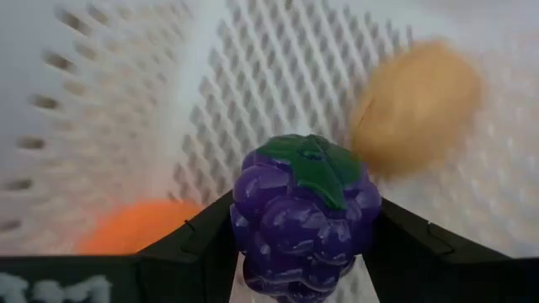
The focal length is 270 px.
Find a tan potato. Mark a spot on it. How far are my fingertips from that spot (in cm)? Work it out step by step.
Where the fingertips would meet: at (297, 198), depth ≈ 10.9 cm
Tan potato: at (413, 117), depth ≈ 10.3 cm
Ahead = object depth - fingertip depth = 10.3 - 10.9 = -0.6 cm
Right of the fingertips ≈ 4.3 cm
Down from the fingertips ≈ -3.2 cm
Total distance = sqrt(ahead^2 + right^2 + down^2) = sqrt((-0.6)^2 + 4.3^2 + (-3.2)^2) = 5.4 cm
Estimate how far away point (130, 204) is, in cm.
13.3
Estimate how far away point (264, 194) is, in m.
0.071
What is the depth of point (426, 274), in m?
0.061
